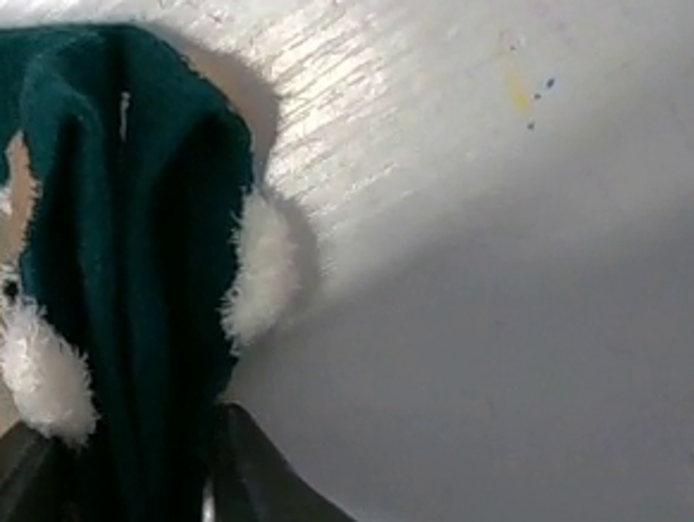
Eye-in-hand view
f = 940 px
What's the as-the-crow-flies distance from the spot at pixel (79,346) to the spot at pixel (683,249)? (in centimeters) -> 8.2 cm
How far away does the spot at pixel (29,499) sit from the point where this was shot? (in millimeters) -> 98 mm
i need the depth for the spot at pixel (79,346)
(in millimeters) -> 123 mm
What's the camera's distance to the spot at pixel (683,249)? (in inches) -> 5.3 in
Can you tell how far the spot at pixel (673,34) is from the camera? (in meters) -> 0.130 m
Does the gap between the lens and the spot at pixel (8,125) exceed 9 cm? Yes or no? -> yes
